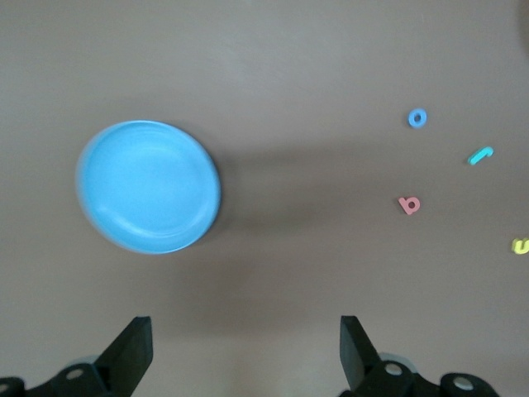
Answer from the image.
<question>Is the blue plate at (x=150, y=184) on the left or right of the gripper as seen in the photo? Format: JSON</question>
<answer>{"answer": "left"}</answer>
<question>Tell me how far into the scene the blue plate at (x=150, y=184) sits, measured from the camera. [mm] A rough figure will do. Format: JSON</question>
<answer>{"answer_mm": 469}</answer>
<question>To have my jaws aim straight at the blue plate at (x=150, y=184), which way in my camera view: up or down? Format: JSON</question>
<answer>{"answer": "up"}</answer>
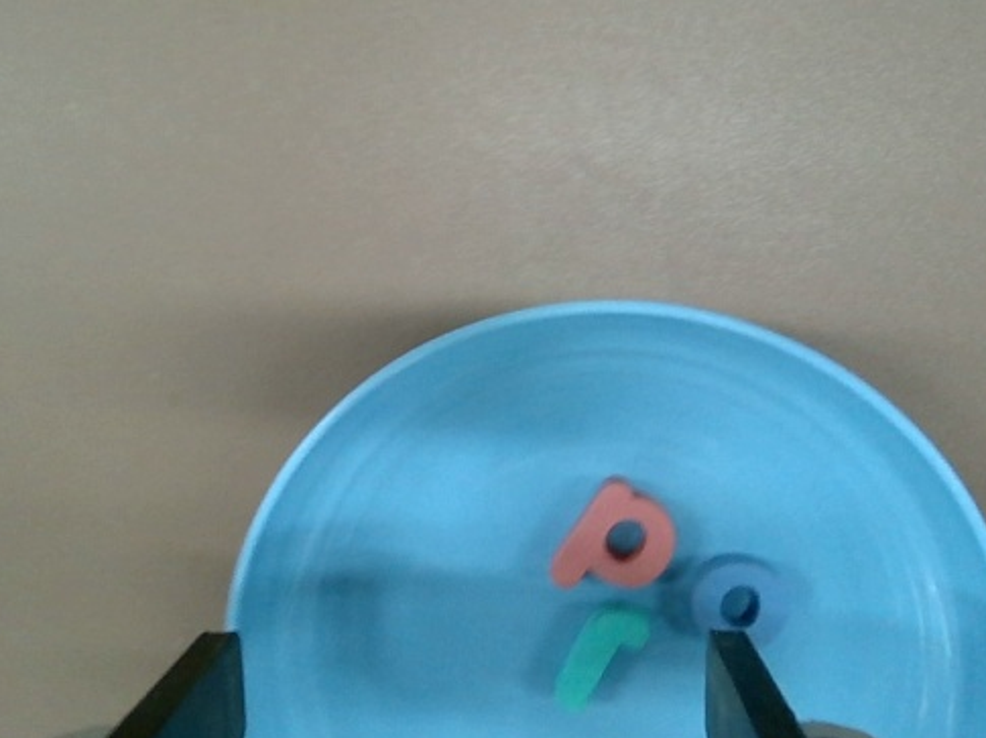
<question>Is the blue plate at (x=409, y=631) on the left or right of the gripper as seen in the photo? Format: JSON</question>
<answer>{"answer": "left"}</answer>
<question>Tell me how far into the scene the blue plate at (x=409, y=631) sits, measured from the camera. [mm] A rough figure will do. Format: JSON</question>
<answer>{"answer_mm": 213}</answer>
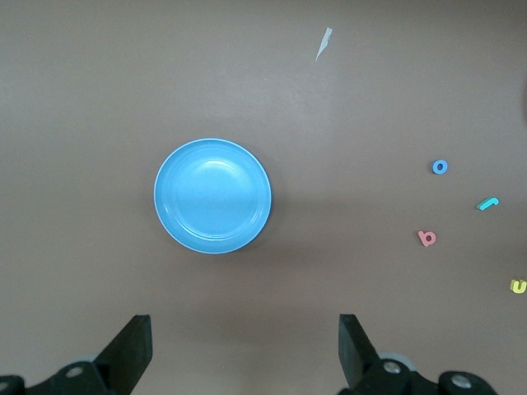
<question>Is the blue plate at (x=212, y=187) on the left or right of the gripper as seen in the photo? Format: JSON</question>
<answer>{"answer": "left"}</answer>
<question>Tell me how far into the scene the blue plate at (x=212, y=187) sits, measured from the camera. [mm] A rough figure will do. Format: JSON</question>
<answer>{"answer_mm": 549}</answer>
